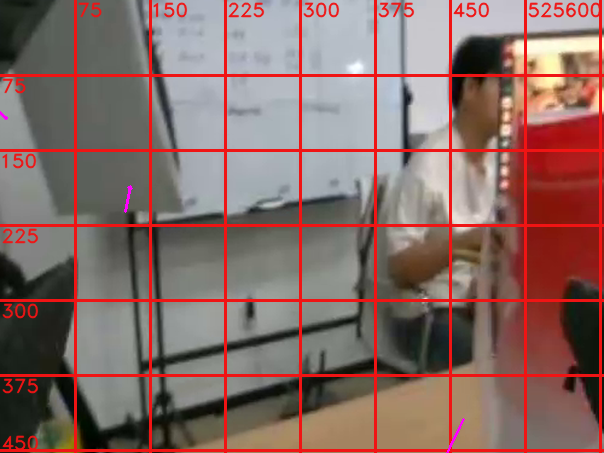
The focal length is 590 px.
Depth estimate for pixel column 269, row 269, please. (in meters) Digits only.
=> 3.20
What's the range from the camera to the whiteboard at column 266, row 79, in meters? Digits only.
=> 2.98
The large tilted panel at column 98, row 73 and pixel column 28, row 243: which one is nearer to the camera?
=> large tilted panel at column 98, row 73
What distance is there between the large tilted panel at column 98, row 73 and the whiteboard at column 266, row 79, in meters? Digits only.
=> 1.49
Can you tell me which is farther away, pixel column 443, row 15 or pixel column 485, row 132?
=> pixel column 443, row 15
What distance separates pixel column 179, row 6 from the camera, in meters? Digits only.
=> 2.73
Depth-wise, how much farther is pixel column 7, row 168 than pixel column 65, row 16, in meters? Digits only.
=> 0.98
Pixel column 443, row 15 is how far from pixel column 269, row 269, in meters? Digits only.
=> 1.51
